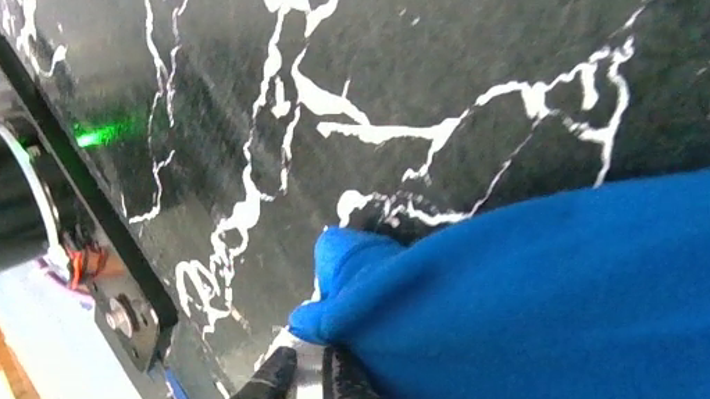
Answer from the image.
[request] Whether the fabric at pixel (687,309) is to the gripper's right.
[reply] yep
